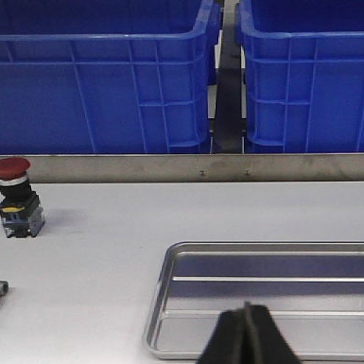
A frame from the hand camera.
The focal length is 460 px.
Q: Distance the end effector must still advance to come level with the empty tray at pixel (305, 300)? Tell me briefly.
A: Approximately 245 mm.
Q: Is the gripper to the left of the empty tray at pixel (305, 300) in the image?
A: Yep
